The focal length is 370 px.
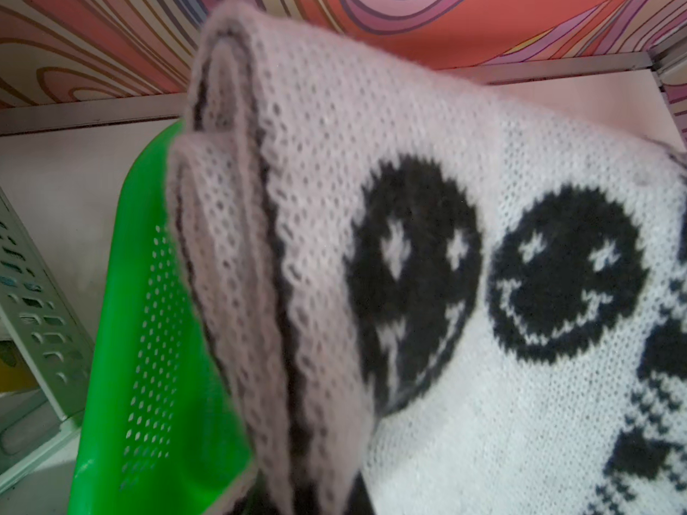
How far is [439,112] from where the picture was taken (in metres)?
0.09

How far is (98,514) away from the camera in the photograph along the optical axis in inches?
6.29

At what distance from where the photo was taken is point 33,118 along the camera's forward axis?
276mm

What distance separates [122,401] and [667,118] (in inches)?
25.25

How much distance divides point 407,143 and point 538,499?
15.2 cm

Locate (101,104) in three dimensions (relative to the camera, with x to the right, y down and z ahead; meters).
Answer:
(-0.213, -0.126, 0.294)

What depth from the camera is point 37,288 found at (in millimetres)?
219

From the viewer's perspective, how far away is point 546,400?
0.481 feet

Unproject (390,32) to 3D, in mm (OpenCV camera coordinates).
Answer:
(44, -201, 340)

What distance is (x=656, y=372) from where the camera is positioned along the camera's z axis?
0.489 feet

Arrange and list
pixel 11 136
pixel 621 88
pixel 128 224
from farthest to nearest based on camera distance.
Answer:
pixel 621 88, pixel 11 136, pixel 128 224

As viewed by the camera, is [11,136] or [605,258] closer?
[605,258]

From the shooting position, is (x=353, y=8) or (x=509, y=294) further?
(x=353, y=8)

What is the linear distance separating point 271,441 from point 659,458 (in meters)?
0.17

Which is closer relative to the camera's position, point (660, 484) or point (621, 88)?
point (660, 484)

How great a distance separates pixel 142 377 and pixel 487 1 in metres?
0.40

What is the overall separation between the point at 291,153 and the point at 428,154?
3.9 cm

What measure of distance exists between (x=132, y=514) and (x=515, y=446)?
7.16 inches

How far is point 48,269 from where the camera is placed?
0.24 metres

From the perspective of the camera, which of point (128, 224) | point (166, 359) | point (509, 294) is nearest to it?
point (509, 294)

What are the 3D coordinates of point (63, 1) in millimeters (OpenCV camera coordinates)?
(-186, -159, 216)

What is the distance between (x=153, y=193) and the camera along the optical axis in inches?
7.52

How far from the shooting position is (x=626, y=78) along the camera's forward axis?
18.97 inches
